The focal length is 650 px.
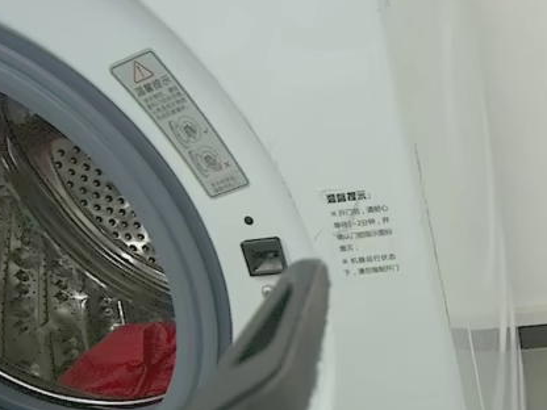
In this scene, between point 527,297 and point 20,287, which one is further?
point 527,297

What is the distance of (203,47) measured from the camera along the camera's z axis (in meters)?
0.322

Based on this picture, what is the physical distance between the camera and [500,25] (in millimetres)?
845

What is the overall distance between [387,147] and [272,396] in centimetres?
23.4

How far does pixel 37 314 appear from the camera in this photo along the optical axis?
0.810 metres

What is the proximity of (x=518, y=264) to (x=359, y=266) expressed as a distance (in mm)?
709

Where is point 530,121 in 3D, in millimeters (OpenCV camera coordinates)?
(359, -122, 875)

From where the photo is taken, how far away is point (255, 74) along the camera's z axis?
318 millimetres

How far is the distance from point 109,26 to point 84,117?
52 millimetres

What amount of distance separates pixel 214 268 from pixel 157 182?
59 millimetres

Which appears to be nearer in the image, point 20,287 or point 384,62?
point 384,62

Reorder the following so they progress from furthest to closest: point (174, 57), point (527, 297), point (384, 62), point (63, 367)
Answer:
point (527, 297) > point (63, 367) > point (174, 57) > point (384, 62)

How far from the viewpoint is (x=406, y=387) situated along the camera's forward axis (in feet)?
1.179

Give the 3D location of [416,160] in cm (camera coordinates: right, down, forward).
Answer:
(6.8, -2.2, 30.9)

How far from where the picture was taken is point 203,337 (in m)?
0.416

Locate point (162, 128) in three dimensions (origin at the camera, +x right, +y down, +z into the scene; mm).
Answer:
(-55, -40, 369)

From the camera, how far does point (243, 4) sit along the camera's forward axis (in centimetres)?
30.8

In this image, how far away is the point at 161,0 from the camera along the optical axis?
320 millimetres

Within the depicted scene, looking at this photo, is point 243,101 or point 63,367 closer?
point 243,101

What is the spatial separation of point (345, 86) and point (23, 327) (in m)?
0.598

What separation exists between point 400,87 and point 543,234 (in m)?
0.724

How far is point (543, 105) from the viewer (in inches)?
33.85

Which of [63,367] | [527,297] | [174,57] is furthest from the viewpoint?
[527,297]
